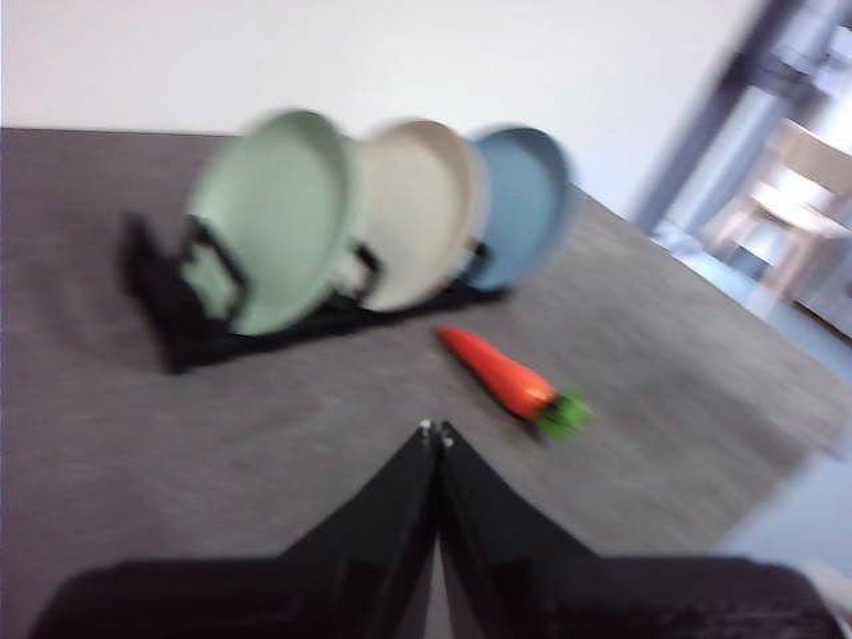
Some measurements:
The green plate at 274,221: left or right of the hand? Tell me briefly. Left, that's it.
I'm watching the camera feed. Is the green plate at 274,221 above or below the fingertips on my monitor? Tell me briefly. In the frame, the green plate at 274,221 is above the fingertips.
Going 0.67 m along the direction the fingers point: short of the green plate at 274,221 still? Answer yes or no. No
